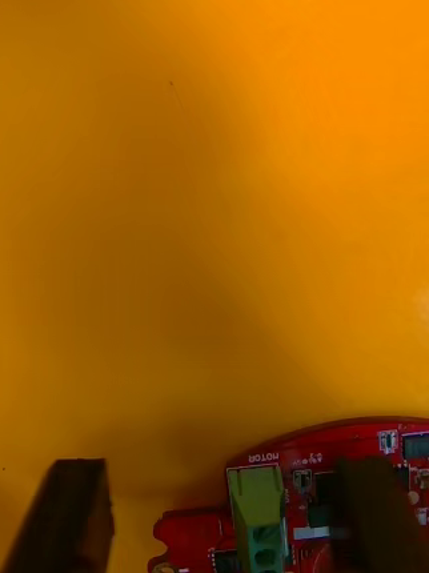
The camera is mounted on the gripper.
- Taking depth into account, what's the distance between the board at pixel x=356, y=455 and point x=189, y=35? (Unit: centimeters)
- around 8.5 centimeters
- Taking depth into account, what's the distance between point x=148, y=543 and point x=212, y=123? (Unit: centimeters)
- around 9.6 centimeters
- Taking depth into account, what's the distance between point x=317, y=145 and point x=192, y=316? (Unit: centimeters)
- around 3.6 centimeters
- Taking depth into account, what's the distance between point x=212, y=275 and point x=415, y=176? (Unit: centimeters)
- around 3.7 centimeters
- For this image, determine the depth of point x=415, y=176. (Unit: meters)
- around 0.081 meters
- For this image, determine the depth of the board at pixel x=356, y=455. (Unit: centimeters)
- around 10.8 centimeters
